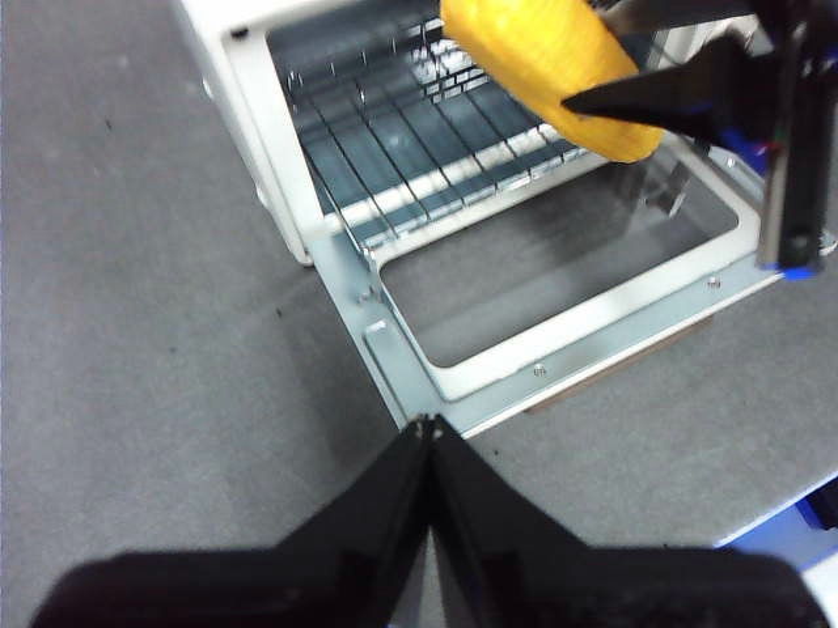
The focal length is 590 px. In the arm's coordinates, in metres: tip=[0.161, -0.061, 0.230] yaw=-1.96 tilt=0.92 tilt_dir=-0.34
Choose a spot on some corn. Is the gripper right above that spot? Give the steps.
Corn: at (550, 59)
Spot straight below the gripper: (459, 599)
Gap right in the image ≈ 0.052 m
Gap up in the image ≈ 0.207 m
Image right, in the arm's axes = (cos(yaw), sin(yaw)) = (cos(-1.96), sin(-1.96)) = (-0.379, -0.925)
Image up, in the arm's axes = (-sin(yaw), cos(yaw)) = (0.925, -0.379)
Move = gap right × image right + gap up × image up = 0.052 × (-0.379, -0.925) + 0.207 × (0.925, -0.379) = (0.172, -0.127) m
New position = tip + move = (0.161, -0.061) + (0.172, -0.127) = (0.333, -0.188) m
Length of the move = √(0.172² + (-0.127)²) = 0.214 m
Lined up (within 0.02 m)? 0.214 ≥ 0.02, so no
